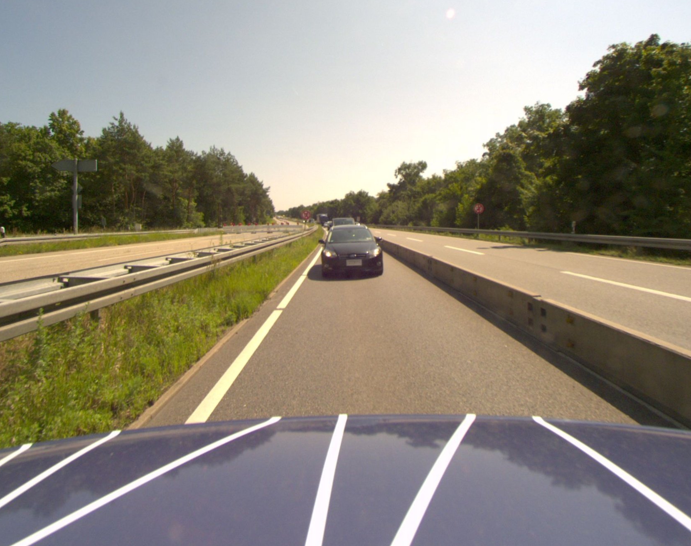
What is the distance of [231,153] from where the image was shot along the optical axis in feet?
246

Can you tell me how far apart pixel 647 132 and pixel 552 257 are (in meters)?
12.9

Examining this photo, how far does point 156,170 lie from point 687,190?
54.5m

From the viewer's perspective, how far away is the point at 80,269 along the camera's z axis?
1169 centimetres

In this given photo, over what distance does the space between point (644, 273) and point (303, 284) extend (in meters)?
9.71

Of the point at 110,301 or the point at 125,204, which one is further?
the point at 125,204

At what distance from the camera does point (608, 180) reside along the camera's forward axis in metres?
20.7

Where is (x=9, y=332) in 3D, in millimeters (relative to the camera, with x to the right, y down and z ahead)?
(-2589, 445, 2980)

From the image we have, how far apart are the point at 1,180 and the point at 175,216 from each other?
23.5 meters

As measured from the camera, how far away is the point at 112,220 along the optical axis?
4818 centimetres

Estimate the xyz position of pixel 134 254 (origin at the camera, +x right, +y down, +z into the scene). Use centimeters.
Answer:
(-960, -89, 1723)

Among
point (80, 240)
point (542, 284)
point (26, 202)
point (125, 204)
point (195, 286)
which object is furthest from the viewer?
point (125, 204)

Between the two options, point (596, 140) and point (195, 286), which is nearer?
point (195, 286)

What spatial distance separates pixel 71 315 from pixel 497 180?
4050 cm

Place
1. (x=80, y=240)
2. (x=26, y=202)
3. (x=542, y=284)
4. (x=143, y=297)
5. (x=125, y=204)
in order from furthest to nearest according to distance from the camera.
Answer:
1. (x=125, y=204)
2. (x=26, y=202)
3. (x=80, y=240)
4. (x=542, y=284)
5. (x=143, y=297)

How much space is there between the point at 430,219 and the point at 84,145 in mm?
52271

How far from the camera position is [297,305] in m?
7.86

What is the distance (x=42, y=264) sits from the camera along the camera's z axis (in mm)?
13476

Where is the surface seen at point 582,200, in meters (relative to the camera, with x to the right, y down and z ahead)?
(13.39, -4.10, 21.07)

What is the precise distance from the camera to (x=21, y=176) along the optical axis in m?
43.2

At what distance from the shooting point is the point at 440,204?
59790mm

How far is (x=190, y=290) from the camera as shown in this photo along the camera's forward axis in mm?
7631

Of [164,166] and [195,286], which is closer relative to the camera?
[195,286]
